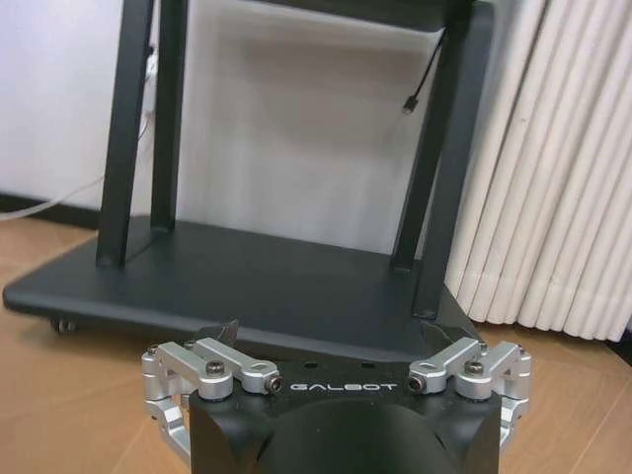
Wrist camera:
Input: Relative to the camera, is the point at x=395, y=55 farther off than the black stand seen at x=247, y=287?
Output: yes
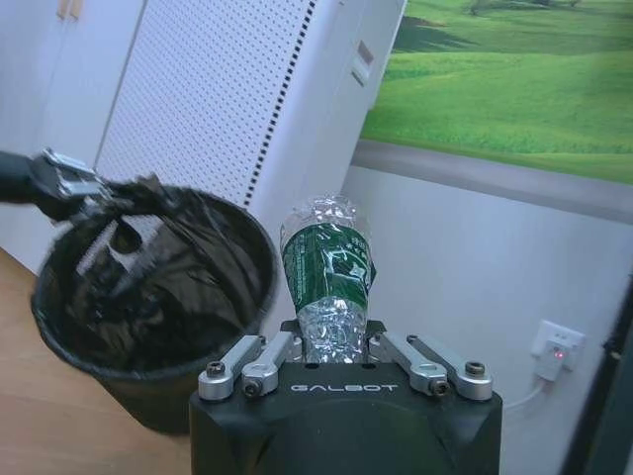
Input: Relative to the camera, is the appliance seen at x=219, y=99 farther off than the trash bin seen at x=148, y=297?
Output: yes
